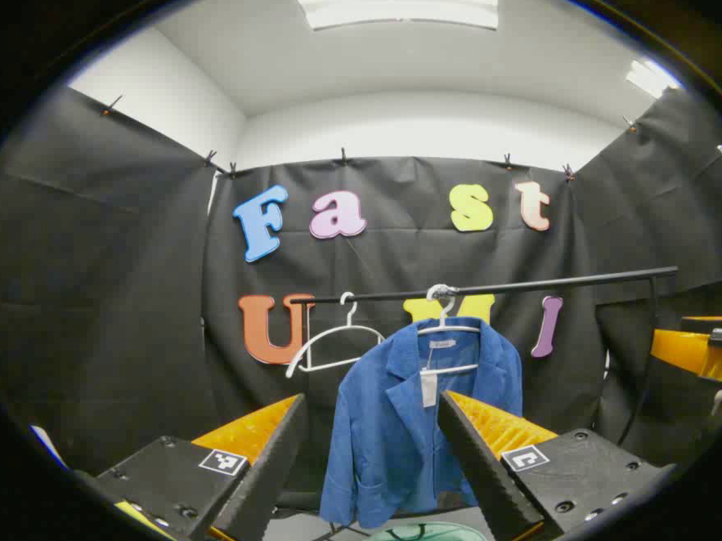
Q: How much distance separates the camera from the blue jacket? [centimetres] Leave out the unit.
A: 36.1
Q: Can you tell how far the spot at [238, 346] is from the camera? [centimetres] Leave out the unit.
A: 83.7
